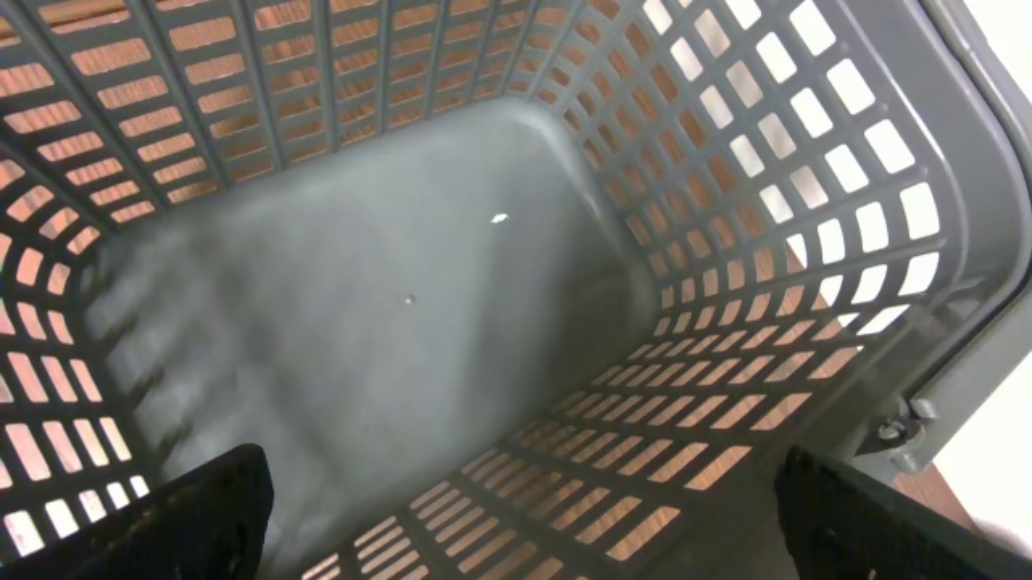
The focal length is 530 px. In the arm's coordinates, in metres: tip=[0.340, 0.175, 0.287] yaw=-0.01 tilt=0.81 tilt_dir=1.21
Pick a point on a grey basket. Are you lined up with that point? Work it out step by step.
Grey basket: at (774, 242)
Spot straight below the gripper: (371, 453)
Gap right in the image ≈ 0.234 m
Gap up in the image ≈ 0.135 m
Image right, in the arm's axes = (cos(yaw), sin(yaw)) = (cos(-0.01), sin(-0.01)) = (1.000, -0.010)
Image up, in the arm's axes = (-sin(yaw), cos(yaw)) = (0.010, 1.000)
Move = gap right × image right + gap up × image up = 0.234 × (1.000, -0.010) + 0.135 × (0.010, 1.000) = (0.235, 0.133) m
New position = tip + move = (0.340, 0.175) + (0.235, 0.133) = (0.575, 0.308) m
Length of the move = √(0.235² + 0.133²) = 0.270 m
Lined up (within 0.02 m)? 0.270 ≥ 0.02, so no
